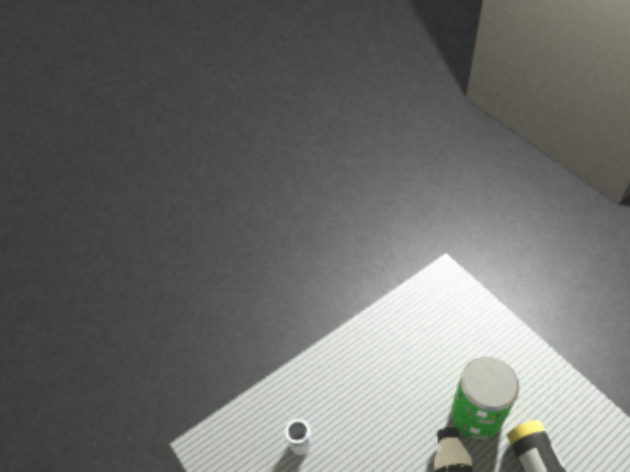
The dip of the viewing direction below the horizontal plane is 51°.
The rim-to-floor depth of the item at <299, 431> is 5 cm.
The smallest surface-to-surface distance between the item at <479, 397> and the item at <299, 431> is 20 cm.
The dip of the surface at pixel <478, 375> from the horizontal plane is 0°.
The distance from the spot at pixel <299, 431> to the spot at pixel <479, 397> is 25 cm.
